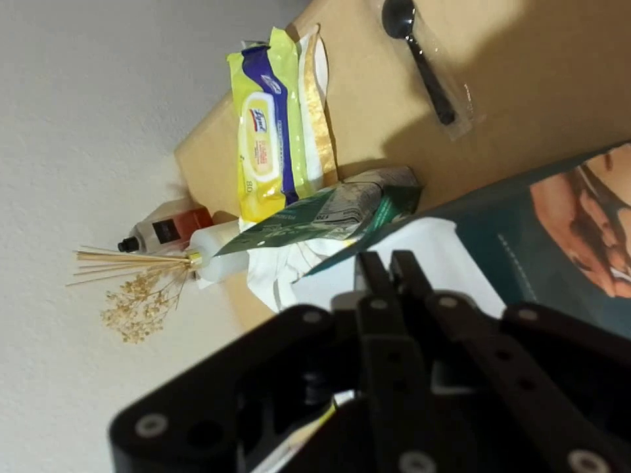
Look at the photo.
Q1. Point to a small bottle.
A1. column 170, row 232

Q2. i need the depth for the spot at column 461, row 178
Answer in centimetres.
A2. 46.7 cm.

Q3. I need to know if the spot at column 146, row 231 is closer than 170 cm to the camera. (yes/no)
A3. Yes.

